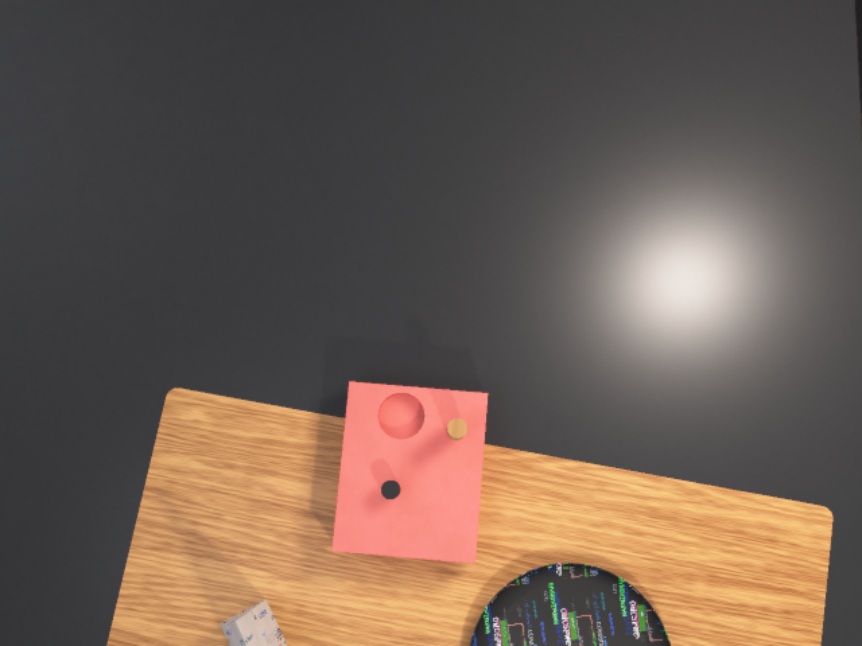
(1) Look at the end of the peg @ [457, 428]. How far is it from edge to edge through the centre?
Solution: about 1.8 cm
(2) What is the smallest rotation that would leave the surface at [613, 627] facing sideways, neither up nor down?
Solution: about 90 degrees
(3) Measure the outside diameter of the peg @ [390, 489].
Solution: about 1.7 cm
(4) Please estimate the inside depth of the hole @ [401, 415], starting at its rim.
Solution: about 1.2 cm
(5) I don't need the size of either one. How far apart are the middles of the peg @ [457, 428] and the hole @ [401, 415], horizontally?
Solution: about 5.3 cm
